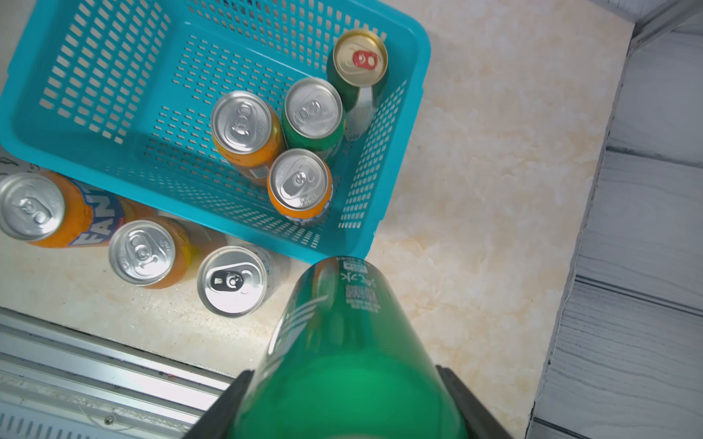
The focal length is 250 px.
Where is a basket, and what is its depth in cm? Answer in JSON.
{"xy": [123, 70], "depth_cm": 28.0}
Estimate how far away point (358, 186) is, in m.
0.305
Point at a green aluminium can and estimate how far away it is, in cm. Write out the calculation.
Position in the image: (357, 60)
Edges: (333, 85), (386, 83)
Size in pixels = √((386 - 333)² + (85 - 83)²) = 53 px
Actual size ≈ 5.3 cm
Depth = focal length · actual size / size in pixels = 250 · 5.3 / 53 = 25.0 cm
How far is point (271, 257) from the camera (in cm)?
22.7
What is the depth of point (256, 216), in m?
0.291
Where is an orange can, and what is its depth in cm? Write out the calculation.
Position in the image: (245, 124)
Edges: (228, 161), (269, 105)
Size in pixels = √((269 - 228)² + (161 - 105)²) = 69 px
Actual size ≈ 6.1 cm
Depth = focal length · actual size / size in pixels = 250 · 6.1 / 69 = 22.1 cm
